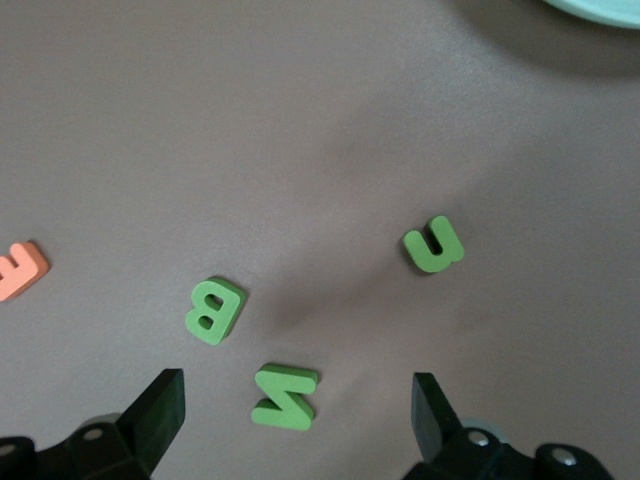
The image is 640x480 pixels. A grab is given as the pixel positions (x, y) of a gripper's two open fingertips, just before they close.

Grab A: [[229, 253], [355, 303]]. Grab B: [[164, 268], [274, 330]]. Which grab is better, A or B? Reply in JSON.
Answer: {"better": "B", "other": "misses"}

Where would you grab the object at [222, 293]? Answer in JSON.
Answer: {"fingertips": [[175, 287], [255, 329]]}

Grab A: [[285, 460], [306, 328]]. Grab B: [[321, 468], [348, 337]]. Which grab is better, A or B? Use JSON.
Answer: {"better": "A", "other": "misses"}

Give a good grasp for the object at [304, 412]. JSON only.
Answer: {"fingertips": [[237, 386], [334, 402]]}

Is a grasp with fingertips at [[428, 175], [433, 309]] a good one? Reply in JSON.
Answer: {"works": true}

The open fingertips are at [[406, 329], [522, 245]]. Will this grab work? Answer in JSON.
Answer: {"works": false, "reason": "misses"}

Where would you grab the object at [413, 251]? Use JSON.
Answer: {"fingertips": [[390, 267], [473, 223]]}

